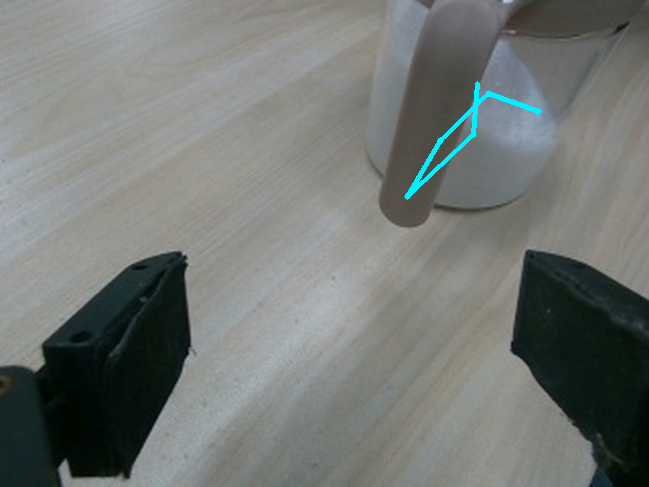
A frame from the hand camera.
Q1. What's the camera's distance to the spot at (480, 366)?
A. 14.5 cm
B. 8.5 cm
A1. A.

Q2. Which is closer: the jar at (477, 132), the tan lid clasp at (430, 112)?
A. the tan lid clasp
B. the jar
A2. A.

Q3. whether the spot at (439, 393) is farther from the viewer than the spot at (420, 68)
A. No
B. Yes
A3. B.

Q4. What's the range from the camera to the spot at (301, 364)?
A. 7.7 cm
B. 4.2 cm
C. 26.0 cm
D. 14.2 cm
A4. D.

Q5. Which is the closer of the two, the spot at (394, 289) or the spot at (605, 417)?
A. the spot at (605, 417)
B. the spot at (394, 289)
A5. A.

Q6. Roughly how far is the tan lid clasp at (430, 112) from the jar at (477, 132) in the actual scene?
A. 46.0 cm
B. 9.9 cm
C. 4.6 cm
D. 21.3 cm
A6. C.

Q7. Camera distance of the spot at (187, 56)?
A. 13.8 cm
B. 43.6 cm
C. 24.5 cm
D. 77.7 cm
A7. C.

